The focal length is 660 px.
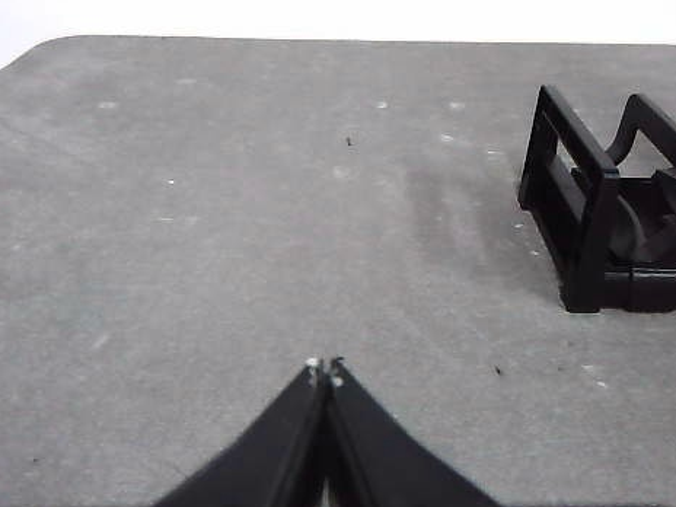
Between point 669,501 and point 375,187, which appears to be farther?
point 375,187

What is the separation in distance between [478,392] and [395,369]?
0.038 meters

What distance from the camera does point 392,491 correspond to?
8.2 centimetres

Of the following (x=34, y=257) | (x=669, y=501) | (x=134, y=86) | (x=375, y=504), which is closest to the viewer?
(x=375, y=504)

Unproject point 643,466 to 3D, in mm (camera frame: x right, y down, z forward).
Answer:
(118, 83, 260)

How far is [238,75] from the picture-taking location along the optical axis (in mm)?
633

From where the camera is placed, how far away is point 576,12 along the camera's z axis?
0.716 m

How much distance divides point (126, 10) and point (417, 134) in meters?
0.397

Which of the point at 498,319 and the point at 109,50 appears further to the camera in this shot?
the point at 109,50

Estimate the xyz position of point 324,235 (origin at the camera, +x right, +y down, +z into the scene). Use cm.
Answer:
(-0.8, -1.1, 39.5)

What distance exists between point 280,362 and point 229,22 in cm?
52.9

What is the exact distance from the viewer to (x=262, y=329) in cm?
32.2

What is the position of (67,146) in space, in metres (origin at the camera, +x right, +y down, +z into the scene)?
(-0.203, -0.081, 0.494)

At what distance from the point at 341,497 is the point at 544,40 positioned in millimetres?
723

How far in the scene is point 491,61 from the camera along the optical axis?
2.196ft

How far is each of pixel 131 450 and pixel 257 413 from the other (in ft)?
0.169

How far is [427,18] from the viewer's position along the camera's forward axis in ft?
2.370

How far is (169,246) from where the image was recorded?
381 millimetres

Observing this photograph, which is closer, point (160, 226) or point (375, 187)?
point (160, 226)

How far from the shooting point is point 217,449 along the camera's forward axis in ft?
0.860

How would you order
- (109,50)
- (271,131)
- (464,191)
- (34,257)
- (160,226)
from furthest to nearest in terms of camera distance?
(109,50) > (271,131) > (464,191) > (160,226) > (34,257)

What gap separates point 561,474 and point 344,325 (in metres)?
0.118

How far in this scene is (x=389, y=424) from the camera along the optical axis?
0.103m
